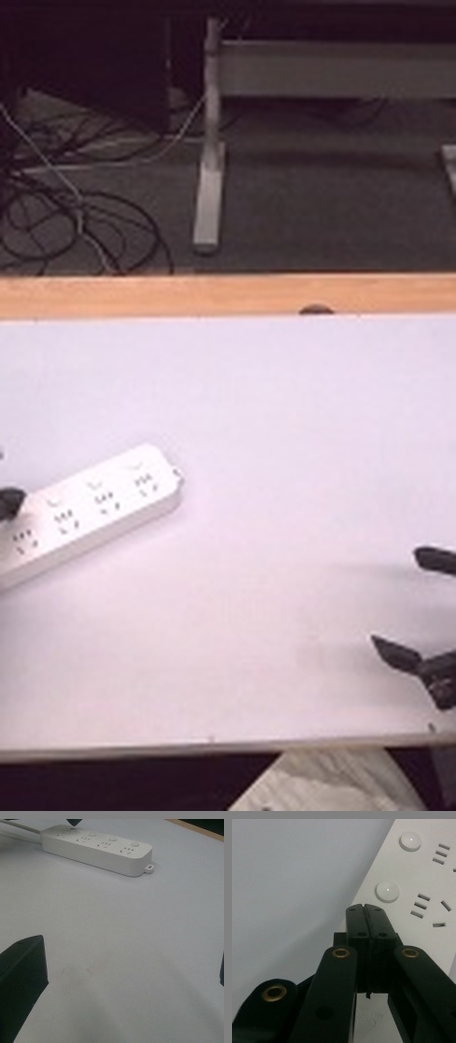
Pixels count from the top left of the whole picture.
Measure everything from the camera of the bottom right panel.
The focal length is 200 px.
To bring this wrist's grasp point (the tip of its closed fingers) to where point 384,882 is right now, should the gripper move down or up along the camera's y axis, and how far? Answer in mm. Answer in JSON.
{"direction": "up", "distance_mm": 32}

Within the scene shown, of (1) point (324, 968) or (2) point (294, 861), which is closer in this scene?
(1) point (324, 968)

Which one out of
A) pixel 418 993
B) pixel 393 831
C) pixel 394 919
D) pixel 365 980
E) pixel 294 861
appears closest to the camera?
pixel 418 993

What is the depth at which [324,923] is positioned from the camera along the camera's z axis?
15.5 cm

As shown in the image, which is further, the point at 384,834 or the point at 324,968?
the point at 384,834

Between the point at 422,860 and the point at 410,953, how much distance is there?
0.084 m

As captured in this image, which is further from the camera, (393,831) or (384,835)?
(384,835)

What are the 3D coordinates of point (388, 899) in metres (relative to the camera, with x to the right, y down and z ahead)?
(0.027, -0.019, 0.124)

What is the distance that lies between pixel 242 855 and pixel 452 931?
17.7 centimetres

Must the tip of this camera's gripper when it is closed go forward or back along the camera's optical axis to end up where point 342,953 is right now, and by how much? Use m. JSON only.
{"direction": "back", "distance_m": 0.034}

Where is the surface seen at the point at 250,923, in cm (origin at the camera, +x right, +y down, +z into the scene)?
(-7.2, -0.5, 15.7)

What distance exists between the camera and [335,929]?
0.153m

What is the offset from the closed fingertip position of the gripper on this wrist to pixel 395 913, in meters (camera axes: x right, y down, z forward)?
(0.019, -0.013, 0.011)

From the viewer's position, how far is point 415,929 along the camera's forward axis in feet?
0.391

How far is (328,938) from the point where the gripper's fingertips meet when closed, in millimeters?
46

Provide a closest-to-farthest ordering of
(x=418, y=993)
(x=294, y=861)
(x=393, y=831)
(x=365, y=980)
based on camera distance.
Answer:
(x=418, y=993), (x=365, y=980), (x=393, y=831), (x=294, y=861)

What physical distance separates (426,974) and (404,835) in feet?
0.361

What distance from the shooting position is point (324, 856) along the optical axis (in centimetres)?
17.5

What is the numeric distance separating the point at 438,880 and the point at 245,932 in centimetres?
14.2

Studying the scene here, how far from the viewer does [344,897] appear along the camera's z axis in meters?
0.162

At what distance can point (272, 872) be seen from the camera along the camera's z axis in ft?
0.562

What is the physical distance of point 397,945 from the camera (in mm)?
82

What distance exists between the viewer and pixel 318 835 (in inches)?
7.19

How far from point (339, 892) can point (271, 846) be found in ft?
0.252

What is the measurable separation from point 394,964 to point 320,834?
0.153 m

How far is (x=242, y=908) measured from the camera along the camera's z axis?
0.161 meters

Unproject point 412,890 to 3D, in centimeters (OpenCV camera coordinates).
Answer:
(4.3, -2.6, 12.7)
